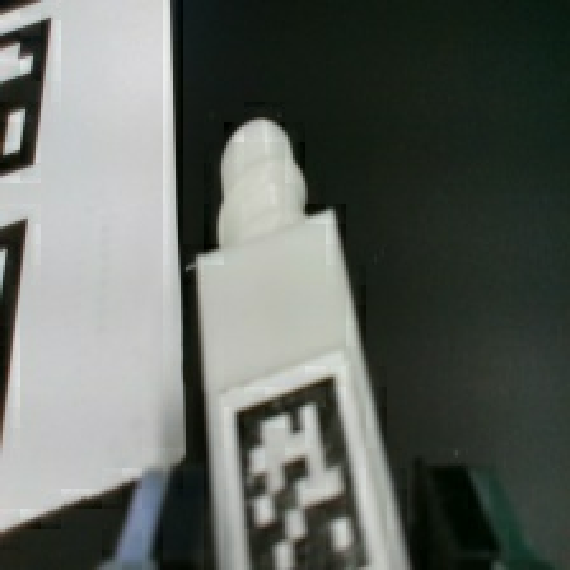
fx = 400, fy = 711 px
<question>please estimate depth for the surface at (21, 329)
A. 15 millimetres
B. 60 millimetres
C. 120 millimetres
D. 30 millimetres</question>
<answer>C. 120 millimetres</answer>
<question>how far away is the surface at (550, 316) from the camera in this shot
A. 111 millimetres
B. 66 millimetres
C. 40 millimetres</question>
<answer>A. 111 millimetres</answer>
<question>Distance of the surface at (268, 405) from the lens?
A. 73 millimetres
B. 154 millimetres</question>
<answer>A. 73 millimetres</answer>
